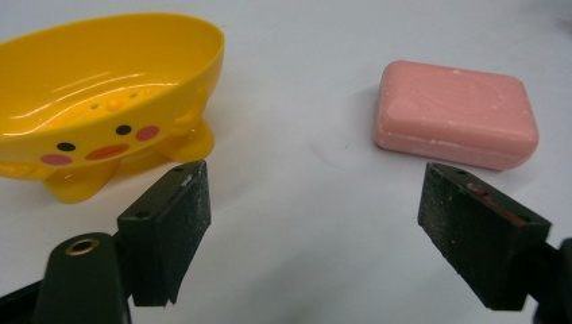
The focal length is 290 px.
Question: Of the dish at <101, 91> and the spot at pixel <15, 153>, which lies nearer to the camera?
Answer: the spot at pixel <15, 153>

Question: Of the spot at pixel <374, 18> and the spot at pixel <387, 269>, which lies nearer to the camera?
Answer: the spot at pixel <387, 269>

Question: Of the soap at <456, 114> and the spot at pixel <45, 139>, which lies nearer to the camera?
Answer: the spot at pixel <45, 139>

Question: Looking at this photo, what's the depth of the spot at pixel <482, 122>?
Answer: roughly 14.4 centimetres

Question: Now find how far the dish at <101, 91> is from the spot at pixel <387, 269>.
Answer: roughly 17.3 centimetres

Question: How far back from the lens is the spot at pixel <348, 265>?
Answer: roughly 13.2 centimetres

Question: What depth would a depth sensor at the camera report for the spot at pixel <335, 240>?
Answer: roughly 13.9 centimetres

